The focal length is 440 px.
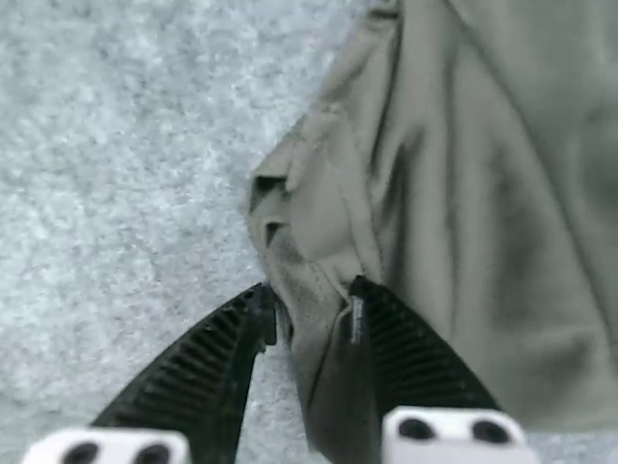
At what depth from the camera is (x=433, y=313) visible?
0.115m

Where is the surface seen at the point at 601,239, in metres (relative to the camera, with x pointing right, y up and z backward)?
(0.075, -0.003, -0.111)

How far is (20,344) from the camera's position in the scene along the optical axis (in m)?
0.131

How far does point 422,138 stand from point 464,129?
0.010m

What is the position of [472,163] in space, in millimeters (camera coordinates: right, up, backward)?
(41, 15, -107)

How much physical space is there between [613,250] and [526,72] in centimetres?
5.2

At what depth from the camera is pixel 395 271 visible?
0.115 meters

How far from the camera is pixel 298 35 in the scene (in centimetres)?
9.1

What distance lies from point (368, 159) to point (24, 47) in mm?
80

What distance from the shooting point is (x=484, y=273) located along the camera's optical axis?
11.7 cm

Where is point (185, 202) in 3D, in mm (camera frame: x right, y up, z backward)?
(-29, 6, -110)

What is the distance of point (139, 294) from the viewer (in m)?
0.123

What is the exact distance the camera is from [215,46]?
0.306 ft

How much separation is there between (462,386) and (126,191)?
88 millimetres

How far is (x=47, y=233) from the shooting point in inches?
4.54

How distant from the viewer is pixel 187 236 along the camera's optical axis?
0.114m

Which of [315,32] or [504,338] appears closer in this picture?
[315,32]

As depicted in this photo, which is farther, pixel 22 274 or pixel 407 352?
pixel 22 274

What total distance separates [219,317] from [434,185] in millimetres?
61

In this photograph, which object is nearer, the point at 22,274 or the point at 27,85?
the point at 27,85

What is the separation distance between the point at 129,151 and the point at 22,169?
0.028 m
